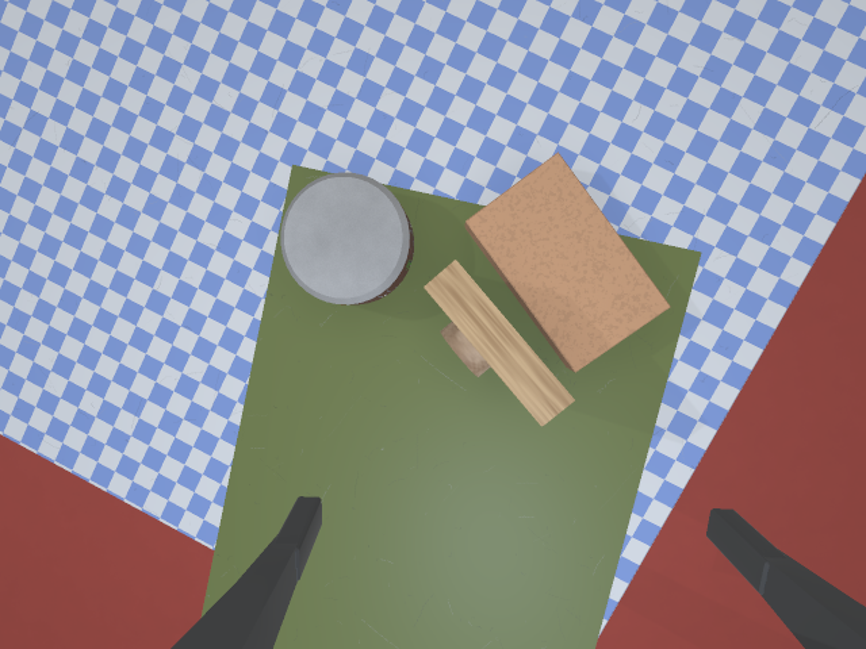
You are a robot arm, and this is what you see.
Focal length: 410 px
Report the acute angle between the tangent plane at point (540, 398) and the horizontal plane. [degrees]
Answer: 0
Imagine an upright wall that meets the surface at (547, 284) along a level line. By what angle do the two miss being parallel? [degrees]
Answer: 90
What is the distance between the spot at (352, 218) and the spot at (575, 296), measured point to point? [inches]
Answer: 6
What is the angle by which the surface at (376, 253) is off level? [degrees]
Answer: 0
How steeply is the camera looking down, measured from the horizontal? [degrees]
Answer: 85
